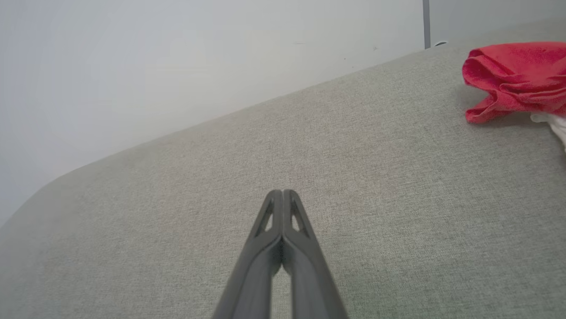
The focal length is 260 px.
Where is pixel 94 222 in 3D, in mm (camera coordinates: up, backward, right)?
(-82, -335, -246)

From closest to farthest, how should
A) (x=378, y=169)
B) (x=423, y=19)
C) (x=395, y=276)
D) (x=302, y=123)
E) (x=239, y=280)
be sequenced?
1. (x=239, y=280)
2. (x=395, y=276)
3. (x=378, y=169)
4. (x=302, y=123)
5. (x=423, y=19)

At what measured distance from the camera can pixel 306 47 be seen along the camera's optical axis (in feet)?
1.841

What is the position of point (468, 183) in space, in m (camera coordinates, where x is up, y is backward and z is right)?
(-0.017, -0.188, 0.134)

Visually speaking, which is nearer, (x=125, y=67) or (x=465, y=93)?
(x=465, y=93)

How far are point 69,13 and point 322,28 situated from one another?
530 mm

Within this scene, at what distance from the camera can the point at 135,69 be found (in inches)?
23.57

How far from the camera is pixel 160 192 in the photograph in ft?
1.058

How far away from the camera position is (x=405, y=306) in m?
0.152

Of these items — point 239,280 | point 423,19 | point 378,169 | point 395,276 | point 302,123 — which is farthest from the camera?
point 423,19

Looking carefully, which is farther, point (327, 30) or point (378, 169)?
point (327, 30)

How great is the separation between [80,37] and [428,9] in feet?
2.416

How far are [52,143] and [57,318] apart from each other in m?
0.585

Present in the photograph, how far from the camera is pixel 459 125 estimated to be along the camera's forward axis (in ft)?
0.750

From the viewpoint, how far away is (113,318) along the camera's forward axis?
218mm

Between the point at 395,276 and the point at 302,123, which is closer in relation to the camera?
the point at 395,276

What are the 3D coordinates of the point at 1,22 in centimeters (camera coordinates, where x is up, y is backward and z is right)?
(28.3, -49.0, -58.3)

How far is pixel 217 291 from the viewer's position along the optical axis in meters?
0.201

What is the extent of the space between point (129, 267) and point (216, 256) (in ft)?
0.326

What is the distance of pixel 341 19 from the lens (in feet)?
1.705

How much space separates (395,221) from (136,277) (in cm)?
23.0

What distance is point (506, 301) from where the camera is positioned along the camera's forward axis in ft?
0.444

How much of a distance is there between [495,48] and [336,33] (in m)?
0.376
